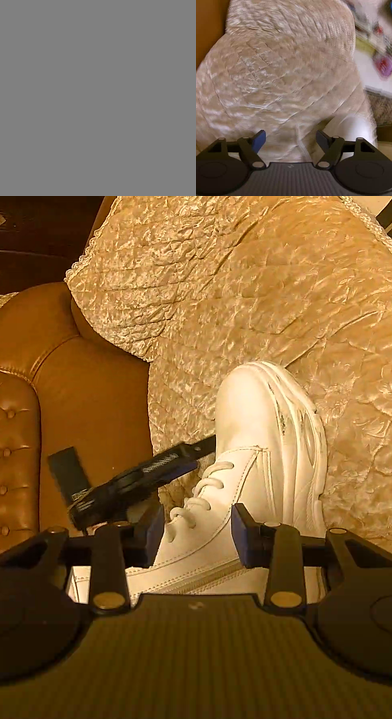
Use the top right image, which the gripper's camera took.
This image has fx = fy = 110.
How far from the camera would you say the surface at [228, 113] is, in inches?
roughly 6.4 inches
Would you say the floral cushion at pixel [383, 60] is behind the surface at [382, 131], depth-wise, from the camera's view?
yes
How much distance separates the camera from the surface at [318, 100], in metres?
roughly 0.226 metres
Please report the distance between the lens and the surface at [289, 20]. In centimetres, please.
roughly 31.5 centimetres
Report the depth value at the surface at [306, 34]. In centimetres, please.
roughly 34.9 centimetres
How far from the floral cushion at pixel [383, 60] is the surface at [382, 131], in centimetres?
roughly 130.1 centimetres
